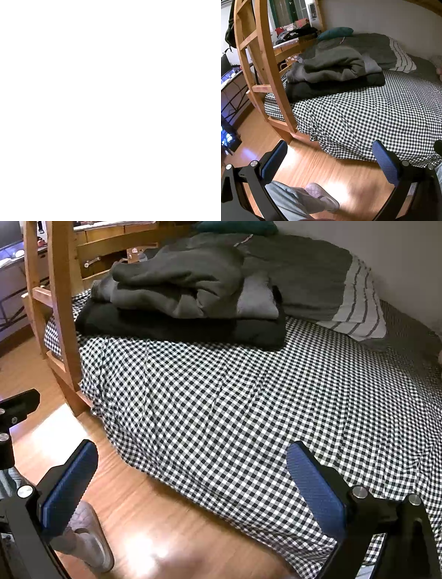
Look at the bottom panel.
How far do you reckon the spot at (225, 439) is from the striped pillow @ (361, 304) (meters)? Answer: ~0.682 m
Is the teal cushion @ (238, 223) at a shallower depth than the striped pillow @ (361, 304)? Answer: no
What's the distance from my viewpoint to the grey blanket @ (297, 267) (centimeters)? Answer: ~81.2 cm
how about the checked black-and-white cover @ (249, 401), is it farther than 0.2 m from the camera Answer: yes
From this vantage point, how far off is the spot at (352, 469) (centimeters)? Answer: ~34.7 cm
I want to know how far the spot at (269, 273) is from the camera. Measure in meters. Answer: ~0.738 m
